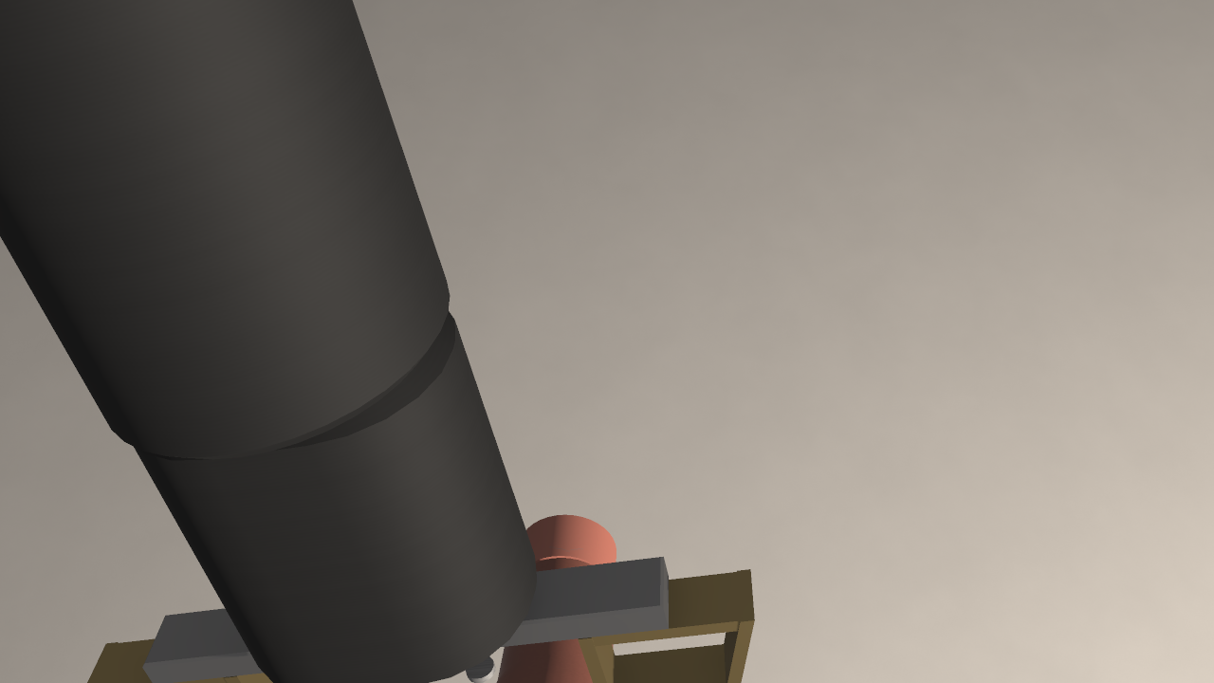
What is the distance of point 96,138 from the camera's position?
135 mm

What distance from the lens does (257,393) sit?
156 mm

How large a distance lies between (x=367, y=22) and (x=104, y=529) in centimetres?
44.5

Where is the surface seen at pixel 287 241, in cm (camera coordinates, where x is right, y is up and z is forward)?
(-3.9, 1.2, 14.9)

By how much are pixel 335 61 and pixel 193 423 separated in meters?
0.05

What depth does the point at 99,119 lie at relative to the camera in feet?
0.44

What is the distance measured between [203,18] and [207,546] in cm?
8.7

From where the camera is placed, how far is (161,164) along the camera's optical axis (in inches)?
5.42

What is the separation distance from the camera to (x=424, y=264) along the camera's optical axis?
0.17 m

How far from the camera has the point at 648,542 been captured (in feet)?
2.37

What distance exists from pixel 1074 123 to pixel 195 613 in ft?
2.70

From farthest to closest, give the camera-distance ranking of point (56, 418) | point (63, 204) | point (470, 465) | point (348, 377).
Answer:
point (56, 418) > point (470, 465) > point (348, 377) > point (63, 204)

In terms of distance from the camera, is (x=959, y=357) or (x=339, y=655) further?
(x=959, y=357)

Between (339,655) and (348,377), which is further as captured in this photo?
(339,655)

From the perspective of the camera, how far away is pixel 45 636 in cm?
69.0

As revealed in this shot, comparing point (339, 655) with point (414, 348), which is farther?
point (339, 655)

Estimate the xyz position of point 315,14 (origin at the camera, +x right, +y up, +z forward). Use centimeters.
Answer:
(-3.5, 3.9, 14.5)

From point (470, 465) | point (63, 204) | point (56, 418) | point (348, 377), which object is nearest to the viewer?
point (63, 204)

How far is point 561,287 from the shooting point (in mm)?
818

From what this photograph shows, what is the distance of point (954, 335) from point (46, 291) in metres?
0.71

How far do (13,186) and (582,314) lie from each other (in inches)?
26.33

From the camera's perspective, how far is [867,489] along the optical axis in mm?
740

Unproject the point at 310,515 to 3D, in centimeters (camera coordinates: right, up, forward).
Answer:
(-4.4, -2.6, 17.7)
